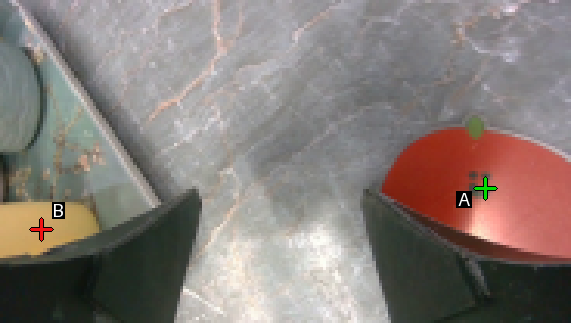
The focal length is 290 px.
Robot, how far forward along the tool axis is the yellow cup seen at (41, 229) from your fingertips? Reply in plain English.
About 0.8 cm.
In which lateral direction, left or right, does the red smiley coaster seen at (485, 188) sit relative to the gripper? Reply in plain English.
Right.
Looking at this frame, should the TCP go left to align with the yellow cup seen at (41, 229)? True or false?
True.
